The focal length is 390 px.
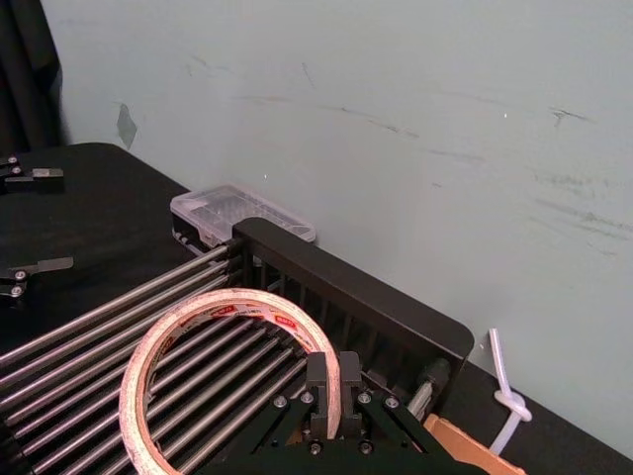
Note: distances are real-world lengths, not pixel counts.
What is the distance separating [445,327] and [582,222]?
0.383 ft

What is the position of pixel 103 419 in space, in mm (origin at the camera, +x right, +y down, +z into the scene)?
(-145, 118, 259)

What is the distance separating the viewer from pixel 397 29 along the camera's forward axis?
29.6cm

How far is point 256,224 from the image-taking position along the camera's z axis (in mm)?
346

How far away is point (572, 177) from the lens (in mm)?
256

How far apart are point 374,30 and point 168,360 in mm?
310

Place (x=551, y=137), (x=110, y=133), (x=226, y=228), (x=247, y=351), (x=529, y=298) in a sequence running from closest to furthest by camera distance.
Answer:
(x=551, y=137)
(x=529, y=298)
(x=247, y=351)
(x=226, y=228)
(x=110, y=133)

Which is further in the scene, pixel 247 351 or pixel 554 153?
pixel 247 351

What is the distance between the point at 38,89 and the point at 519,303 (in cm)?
94.1

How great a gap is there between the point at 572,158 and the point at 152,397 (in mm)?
331

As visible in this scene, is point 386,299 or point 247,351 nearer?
point 386,299

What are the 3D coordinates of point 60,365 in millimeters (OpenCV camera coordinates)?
(-172, 82, 258)

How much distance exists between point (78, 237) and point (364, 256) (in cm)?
33.7

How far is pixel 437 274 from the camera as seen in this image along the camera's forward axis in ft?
1.153

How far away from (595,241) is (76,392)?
0.373m

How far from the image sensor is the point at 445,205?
0.322 m

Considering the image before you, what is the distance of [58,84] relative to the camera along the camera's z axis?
79.2 cm

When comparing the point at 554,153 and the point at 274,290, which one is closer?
the point at 554,153

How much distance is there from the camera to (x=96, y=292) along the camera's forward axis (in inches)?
15.01

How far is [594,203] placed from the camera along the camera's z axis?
253mm

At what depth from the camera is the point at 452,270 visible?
340 millimetres

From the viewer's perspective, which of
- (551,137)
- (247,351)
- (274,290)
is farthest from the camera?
(274,290)

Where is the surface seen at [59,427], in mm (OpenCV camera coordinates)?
(-168, 120, 251)
